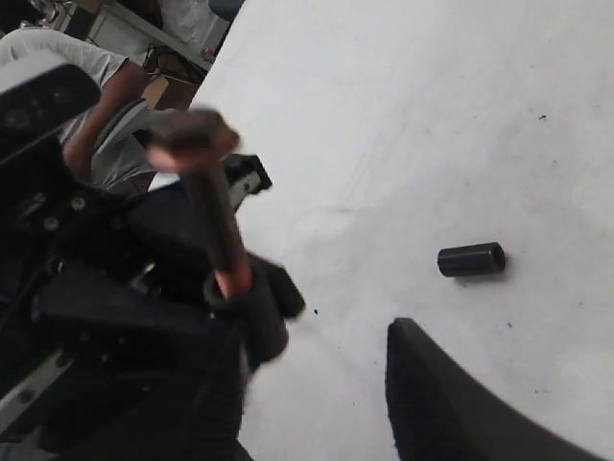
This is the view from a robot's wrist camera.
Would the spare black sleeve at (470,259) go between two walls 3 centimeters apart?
Yes.
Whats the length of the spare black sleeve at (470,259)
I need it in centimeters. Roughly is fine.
Roughly 4 centimeters at its longest.
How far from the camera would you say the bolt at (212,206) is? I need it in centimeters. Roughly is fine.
Looks like 12 centimeters.
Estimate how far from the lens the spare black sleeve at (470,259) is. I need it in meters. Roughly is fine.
Maybe 0.27 meters.
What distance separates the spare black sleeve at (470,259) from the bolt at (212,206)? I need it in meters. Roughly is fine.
Somewhere around 0.19 meters.
